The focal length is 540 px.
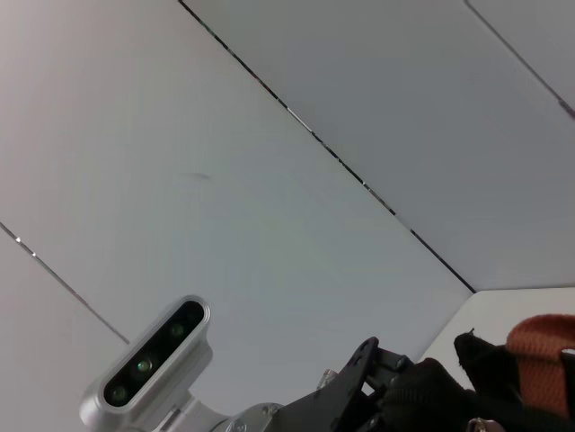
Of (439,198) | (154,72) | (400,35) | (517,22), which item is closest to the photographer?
(517,22)

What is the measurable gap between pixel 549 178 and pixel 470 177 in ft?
0.342

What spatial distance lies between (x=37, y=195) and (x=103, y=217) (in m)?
0.092

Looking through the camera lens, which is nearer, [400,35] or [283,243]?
[400,35]

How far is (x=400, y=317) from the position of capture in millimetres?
832

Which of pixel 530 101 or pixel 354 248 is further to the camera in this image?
pixel 354 248

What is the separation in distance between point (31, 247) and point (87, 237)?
0.238 ft

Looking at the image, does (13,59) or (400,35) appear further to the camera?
(13,59)

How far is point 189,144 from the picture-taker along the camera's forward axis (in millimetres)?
804

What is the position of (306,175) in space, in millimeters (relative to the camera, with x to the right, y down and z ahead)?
(21, -65, 833)

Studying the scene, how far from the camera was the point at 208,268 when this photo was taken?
789 millimetres

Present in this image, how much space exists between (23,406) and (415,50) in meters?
0.654

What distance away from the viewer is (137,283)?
768 millimetres

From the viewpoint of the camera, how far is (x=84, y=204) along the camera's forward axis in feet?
2.515

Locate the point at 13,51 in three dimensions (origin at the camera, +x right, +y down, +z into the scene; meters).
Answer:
(-0.391, -0.232, 0.769)

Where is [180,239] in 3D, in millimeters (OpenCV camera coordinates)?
(-163, 32, 786)

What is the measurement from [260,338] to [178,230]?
0.196 m

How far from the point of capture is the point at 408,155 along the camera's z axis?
693 millimetres

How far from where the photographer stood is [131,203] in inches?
30.66

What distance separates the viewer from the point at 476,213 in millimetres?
680

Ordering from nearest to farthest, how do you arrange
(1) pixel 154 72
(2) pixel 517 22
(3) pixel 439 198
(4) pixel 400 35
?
(2) pixel 517 22 → (4) pixel 400 35 → (3) pixel 439 198 → (1) pixel 154 72

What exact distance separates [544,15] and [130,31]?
0.592 meters

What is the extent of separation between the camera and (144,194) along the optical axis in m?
0.783
